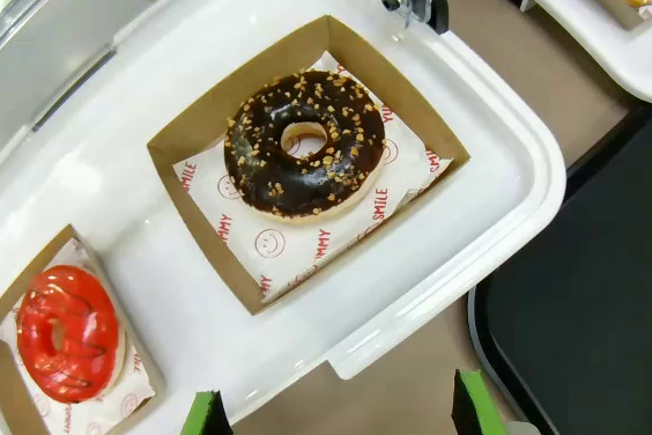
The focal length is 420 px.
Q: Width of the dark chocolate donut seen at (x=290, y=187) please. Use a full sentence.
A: To grasp the dark chocolate donut seen at (x=290, y=187), the gripper must open about 9.1 centimetres.
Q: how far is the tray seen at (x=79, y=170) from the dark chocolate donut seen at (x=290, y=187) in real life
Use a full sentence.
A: Going straight from the dark chocolate donut seen at (x=290, y=187) to the tray seen at (x=79, y=170) covers 18.9 centimetres.
